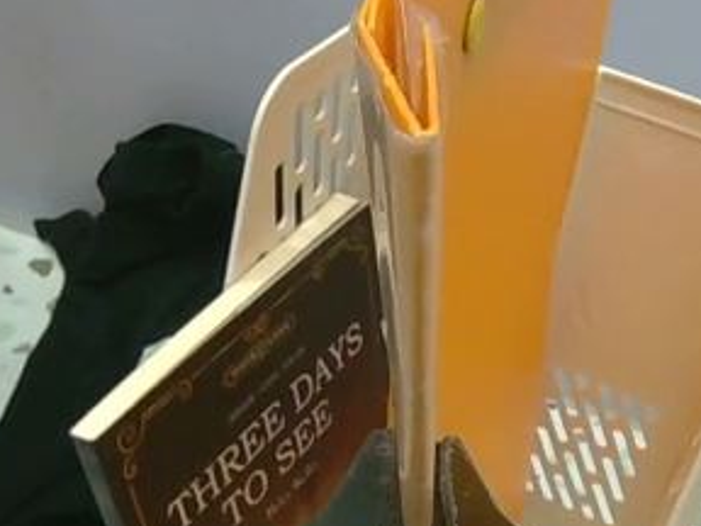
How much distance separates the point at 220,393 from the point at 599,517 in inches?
7.95

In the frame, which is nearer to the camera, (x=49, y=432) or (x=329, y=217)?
(x=329, y=217)

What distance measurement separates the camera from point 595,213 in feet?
1.072

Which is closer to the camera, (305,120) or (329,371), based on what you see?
(305,120)

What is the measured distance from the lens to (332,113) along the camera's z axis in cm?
32.5

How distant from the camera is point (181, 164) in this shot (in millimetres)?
582

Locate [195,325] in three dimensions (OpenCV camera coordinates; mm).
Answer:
(-45, 19, 287)

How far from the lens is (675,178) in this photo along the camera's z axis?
30.9cm

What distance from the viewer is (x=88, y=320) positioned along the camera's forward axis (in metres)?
0.570

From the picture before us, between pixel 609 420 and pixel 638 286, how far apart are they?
6.7cm

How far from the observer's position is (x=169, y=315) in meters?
0.564

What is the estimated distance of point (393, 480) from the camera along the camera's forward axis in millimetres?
117

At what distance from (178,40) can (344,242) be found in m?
0.288

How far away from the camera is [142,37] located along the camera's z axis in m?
0.585

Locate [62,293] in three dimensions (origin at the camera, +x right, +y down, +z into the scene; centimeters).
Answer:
(-17.5, 1.9, 59.9)
